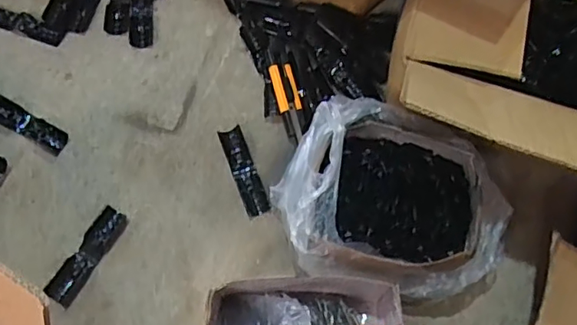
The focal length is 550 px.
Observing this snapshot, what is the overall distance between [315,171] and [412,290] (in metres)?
0.17

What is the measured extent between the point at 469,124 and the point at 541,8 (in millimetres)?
245

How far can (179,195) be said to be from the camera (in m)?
0.73

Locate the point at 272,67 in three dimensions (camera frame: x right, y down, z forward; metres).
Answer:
(-0.023, -0.132, 0.755)

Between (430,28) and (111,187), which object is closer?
(430,28)

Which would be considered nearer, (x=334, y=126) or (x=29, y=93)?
(x=334, y=126)

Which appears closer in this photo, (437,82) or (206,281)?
(437,82)

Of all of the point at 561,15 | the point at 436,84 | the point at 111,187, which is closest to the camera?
the point at 436,84

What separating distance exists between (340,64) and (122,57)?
0.32 metres

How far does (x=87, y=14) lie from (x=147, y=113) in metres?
0.20

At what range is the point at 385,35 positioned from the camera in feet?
2.58

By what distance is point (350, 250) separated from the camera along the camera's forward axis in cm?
59.5

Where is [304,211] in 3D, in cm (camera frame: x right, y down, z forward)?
(1.8, 5.4, 60.7)

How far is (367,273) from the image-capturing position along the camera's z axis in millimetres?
601

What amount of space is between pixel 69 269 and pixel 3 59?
350 millimetres

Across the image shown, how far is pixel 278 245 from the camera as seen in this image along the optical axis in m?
0.69

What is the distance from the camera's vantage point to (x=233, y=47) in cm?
81.5

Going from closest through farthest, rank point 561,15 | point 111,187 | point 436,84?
point 436,84, point 561,15, point 111,187

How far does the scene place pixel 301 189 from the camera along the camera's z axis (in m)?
0.62

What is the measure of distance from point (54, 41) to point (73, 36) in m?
0.03

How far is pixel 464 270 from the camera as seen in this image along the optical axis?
61.7 cm

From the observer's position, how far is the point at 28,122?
30.01 inches

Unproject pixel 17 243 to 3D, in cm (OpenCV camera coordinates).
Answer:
(-34.7, 10.4, 70.0)
